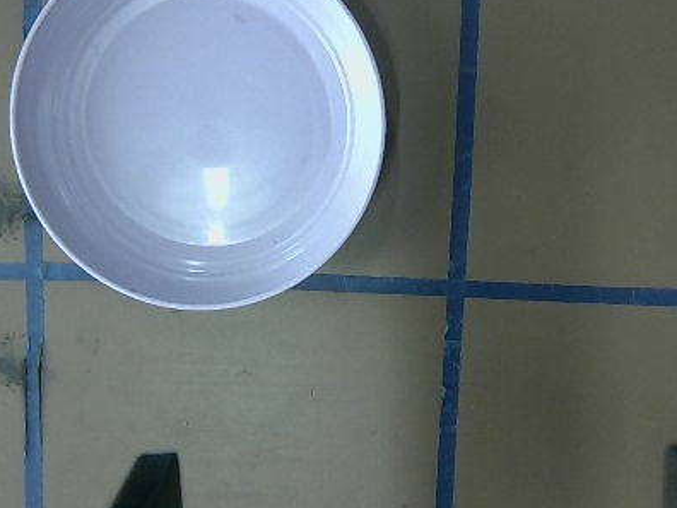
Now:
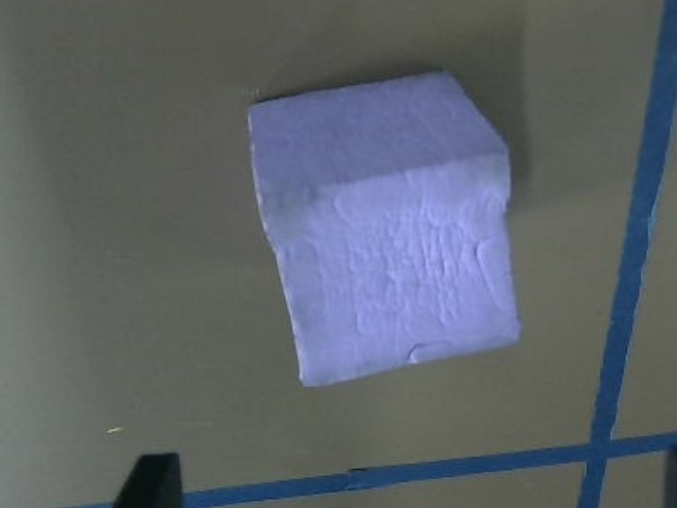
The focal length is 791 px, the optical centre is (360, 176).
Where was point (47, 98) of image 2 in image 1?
[546, 415]
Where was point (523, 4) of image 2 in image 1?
out of view
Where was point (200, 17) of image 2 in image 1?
[628, 383]
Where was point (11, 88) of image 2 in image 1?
[530, 408]
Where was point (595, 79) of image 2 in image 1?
out of view
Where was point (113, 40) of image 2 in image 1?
[585, 390]
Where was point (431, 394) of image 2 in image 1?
out of view
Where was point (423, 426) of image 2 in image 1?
out of view
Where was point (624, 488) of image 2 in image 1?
out of view
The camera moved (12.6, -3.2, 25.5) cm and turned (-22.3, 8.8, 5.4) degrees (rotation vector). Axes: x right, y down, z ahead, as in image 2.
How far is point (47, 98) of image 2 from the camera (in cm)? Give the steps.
Match in image 1: (546, 415)
Lens distortion: small
Corrected for the turn = (546, 415) rotated by (22.3, -8.8, -5.4) degrees = (422, 86)
Parallax in x = 422 − 47 = 375 px
Pixels from centre = 422 − 360 = 62 px
Depth = (focal length × move right − pixels from centre × move ahead) / parallax = (791 × 12.6 − 62 × 25.5) / 375 = (9966.6 − 1581) / 375 = 8385.6 / 375 = 22.4 cm
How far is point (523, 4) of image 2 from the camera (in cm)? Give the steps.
Match in image 1: out of view, so can't triangulate
Depth ≈ 23.1 cm
